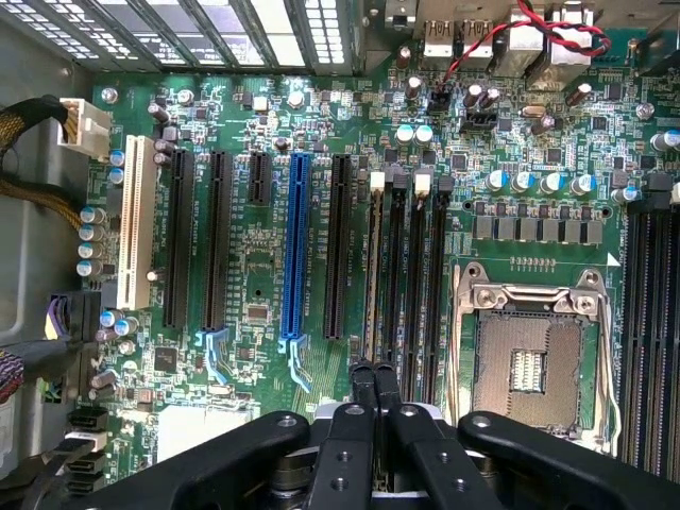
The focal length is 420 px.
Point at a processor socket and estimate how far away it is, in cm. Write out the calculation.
Location: (529, 367)
Opposite edges: (449, 350), (611, 358)
Apparent size = sqrt((611 - 449)**2 + (358 - 350)**2) = 162 px
Actual size ~ 7.6 cm
Depth = focal length * actual size / apparent size = 420 * 7.6 / 162 = 19.7 cm
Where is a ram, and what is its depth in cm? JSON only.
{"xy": [375, 275], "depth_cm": 20.3}
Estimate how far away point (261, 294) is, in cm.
21.3
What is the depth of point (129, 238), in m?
0.203
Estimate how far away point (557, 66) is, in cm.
17.8
